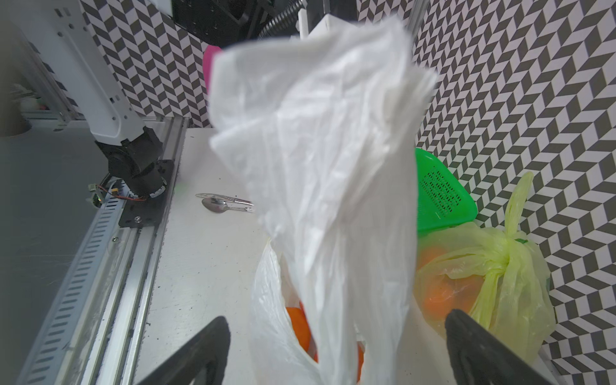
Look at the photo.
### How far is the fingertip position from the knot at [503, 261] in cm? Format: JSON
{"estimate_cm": 37.3}

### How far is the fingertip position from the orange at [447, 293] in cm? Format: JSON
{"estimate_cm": 37.7}

